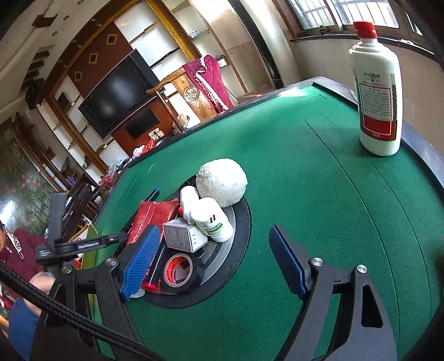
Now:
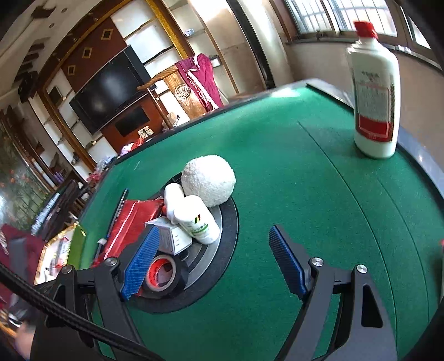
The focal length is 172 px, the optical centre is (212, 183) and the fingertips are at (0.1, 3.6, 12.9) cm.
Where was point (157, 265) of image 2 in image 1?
[175, 262]
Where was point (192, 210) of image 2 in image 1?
[207, 211]
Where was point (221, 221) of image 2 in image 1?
[234, 220]
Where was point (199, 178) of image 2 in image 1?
[212, 181]
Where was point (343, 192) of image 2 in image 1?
[349, 191]
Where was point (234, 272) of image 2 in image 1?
[246, 269]
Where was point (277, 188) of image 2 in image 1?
[287, 188]
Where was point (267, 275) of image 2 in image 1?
[276, 272]
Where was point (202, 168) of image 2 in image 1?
[216, 171]
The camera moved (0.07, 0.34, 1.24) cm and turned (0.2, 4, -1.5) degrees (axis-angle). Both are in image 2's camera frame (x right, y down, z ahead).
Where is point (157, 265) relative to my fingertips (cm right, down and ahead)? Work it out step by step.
Same point in image 1: (175, 262)
Lens distortion: too large to triangulate
Estimated depth ≈ 18.3 cm
Right of the camera ≈ -6.6 cm
Down from the camera ≈ 9.9 cm
From the fingertips = (right, down, depth) - fingertips = (-6.6, 9.9, 18.3) - (0.1, 3.6, 12.9) = (-6.7, 6.3, 5.4) cm
Between the fingers? no
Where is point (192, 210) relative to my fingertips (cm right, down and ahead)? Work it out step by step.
Same point in image 1: (207, 211)
Lens distortion: small
Without the rotation = (207, 211) rotated by (-0.2, -4, 1.5) degrees = (194, 211)
Shift in x = 194 - 192 = 2 px, too small to triangulate
Estimated depth ≈ 17.1 cm
Right of the camera = (x - centre x) * depth / focal length = (192 - 212) * 17.1 / 172 = -2.0 cm
Down from the camera = (y - centre y) * depth / focal length = (210 - 183) * 17.1 / 172 = 2.7 cm
From the fingertips = (right, down, depth) - fingertips = (-2.0, 2.7, 17.1) - (0.1, 3.6, 12.9) = (-2.1, -0.9, 4.2) cm
Between the fingers? no
